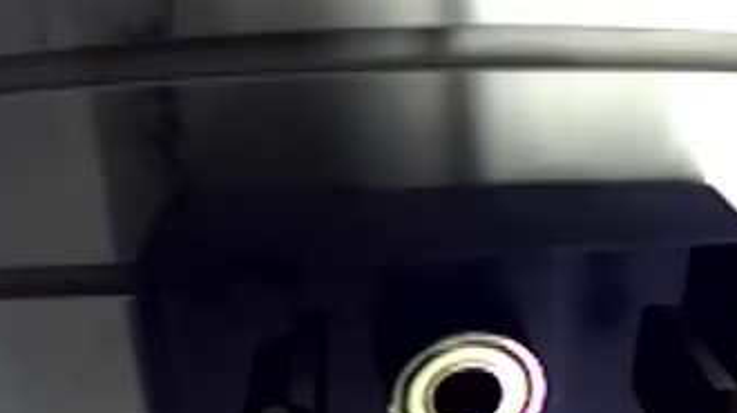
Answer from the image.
**Question:** Give me the difference in range between the surface at (635,284) and the surface at (338,251), the first being farther.
**Answer:** 3.0 centimeters

**Question:** Looking at this photo, what's the depth of the bearing located at (467,394)?
**Answer:** 18.7 centimeters

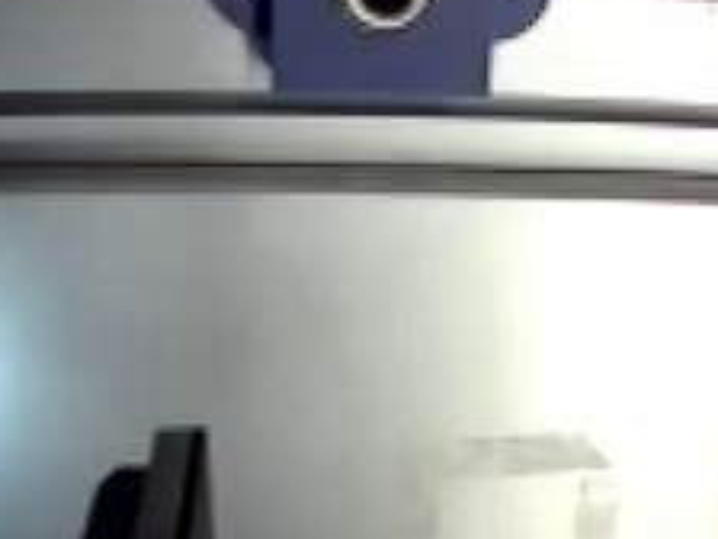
**Question:** Give me the difference in range between the surface at (363,296) and the surface at (402,11), the first being farther.
**Answer:** 6.6 centimeters

**Question:** Looking at this photo, what's the depth of the slotted table located at (222,338)?
**Answer:** 47.3 centimeters

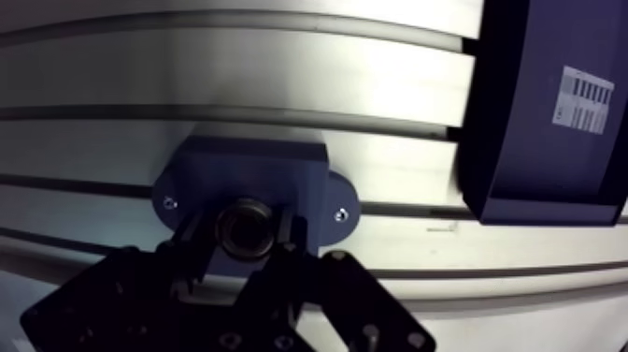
**Question:** Looking at this photo, what's the depth of the white label located at (581,97)?
**Answer:** 16.8 centimeters

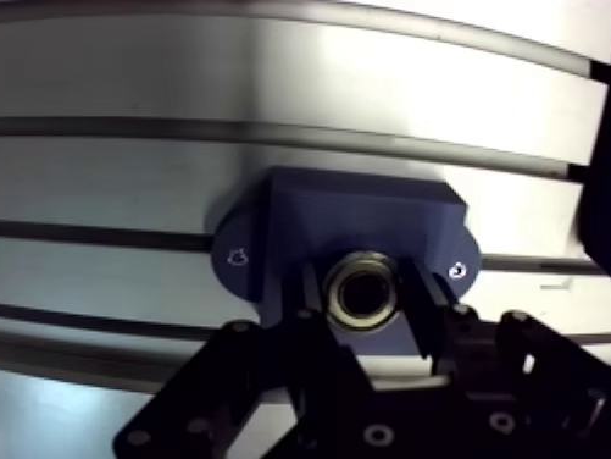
**Question:** Looking at this photo, what's the depth of the bearing located at (364,289)?
**Answer:** 17.9 centimeters

